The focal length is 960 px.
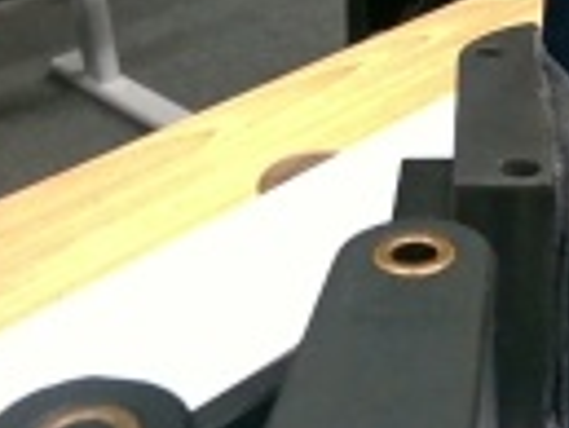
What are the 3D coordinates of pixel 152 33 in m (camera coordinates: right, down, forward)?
(-0.261, -0.379, 2.092)

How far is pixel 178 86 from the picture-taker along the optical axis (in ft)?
6.152

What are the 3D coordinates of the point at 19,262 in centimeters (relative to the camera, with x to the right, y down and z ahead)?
(-9.1, 1.7, 37.9)

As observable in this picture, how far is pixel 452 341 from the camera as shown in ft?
0.216

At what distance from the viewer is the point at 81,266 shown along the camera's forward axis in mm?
374

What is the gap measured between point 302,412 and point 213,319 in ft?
0.834

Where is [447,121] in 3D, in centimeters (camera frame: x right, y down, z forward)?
(7.0, -4.0, 40.5)

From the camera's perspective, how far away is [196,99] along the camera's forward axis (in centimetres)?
182.0

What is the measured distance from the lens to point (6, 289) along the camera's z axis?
14.40 inches

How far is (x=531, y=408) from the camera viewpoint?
0.083 meters

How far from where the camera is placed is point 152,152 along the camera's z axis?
0.442m

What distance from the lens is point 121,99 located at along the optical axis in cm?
178.3

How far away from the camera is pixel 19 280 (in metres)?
0.370
